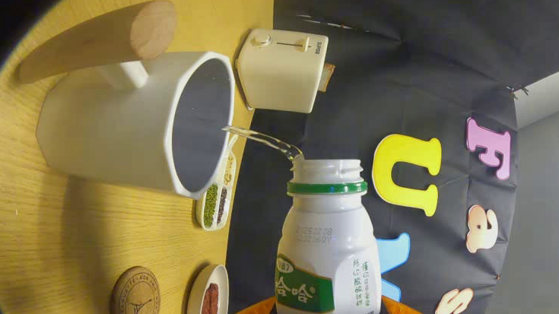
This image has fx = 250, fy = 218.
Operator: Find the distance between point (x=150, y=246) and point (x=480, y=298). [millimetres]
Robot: approx 1387 mm
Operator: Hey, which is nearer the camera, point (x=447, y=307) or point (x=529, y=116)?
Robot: point (x=447, y=307)
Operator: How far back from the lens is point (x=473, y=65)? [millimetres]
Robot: 1063 mm, roughly.
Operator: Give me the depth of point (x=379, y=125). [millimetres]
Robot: Somewhere near 975 mm.
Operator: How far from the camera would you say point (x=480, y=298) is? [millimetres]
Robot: Point (x=480, y=298) sits about 727 mm away.
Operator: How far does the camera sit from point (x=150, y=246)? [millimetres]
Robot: Roughly 254 mm.
